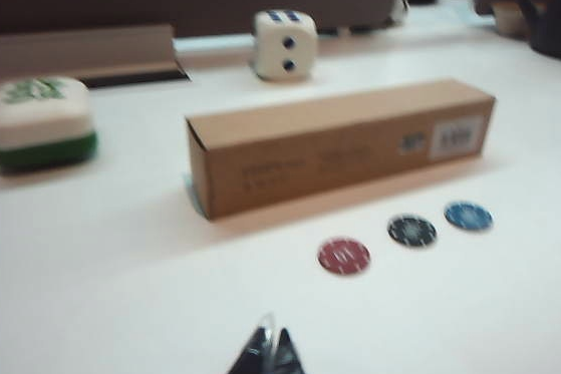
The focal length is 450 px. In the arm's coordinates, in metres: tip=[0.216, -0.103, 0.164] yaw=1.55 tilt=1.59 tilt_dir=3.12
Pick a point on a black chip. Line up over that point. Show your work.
Black chip: pixel (413, 231)
Where the gripper would land: below the image
Offset right in the image ≈ 0.086 m
Offset up in the image ≈ 0.233 m
Image right, in the arm's axes = (cos(yaw), sin(yaw)) = (cos(1.55), sin(1.55)) = (0.021, 1.000)
Image up, in the arm's axes = (-sin(yaw), cos(yaw)) = (-1.000, 0.021)
Move = offset right × image right + offset up × image up = 0.086 × (0.021, 1.000) + 0.233 × (-1.000, 0.021) = (-0.231, 0.091) m
Target = tip + move = (0.216, -0.103) + (-0.231, 0.091) = (-0.015, -0.012) m
Distance to move = √((-0.231)² + 0.091²) = 0.248 m
Lined up before moving (within 0.02 m)? 0.248 ≥ 0.02, so no
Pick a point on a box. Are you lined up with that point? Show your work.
Box: pixel (336, 144)
Where the gripper would land: below the image
Offset right in the image ≈ 0.025 m
Offset up in the image ≈ 0.284 m
Image right, in the arm's axes = (cos(yaw), sin(yaw)) = (cos(1.55), sin(1.55)) = (0.021, 1.000)
Image up, in the arm's axes = (-sin(yaw), cos(yaw)) = (-1.000, 0.021)
Move = offset right × image right + offset up × image up = 0.025 × (0.021, 1.000) + 0.284 × (-1.000, 0.021) = (-0.283, 0.031) m
Target = tip + move = (0.216, -0.103) + (-0.283, 0.031) = (-0.067, -0.072) m
Distance to move = √((-0.283)² + 0.031²) = 0.285 m
Lined up (within 0.02 m)? 0.285 ≥ 0.02, so no
